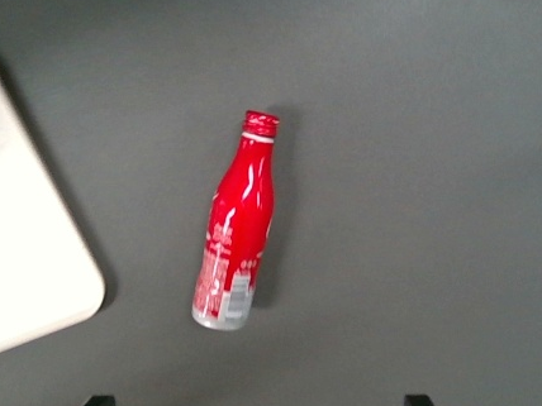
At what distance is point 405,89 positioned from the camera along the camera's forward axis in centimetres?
40.8

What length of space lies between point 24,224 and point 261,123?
234mm

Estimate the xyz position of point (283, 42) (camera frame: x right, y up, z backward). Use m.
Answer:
(0.010, 0.130, -0.406)

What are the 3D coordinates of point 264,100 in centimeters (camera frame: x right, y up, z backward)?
(-0.6, 8.5, -41.6)

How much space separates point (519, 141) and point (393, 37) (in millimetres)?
139

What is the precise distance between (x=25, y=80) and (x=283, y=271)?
0.902 feet

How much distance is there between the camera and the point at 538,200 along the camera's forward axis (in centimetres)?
42.0

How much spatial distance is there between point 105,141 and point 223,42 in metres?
0.13

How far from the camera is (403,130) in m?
0.41

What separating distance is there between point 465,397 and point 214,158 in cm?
33.5

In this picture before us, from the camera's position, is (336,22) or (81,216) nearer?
(336,22)

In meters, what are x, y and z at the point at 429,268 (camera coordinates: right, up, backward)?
(0.145, -0.060, -0.439)

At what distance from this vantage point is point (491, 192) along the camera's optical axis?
42.1cm

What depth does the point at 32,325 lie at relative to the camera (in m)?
0.46

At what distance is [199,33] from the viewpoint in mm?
408

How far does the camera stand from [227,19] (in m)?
0.41

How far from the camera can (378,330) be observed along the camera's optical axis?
453mm

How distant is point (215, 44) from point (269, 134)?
8.8cm

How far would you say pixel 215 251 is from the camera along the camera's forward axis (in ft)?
1.32

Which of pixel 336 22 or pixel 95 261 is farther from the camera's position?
pixel 95 261

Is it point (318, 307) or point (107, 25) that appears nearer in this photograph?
point (107, 25)
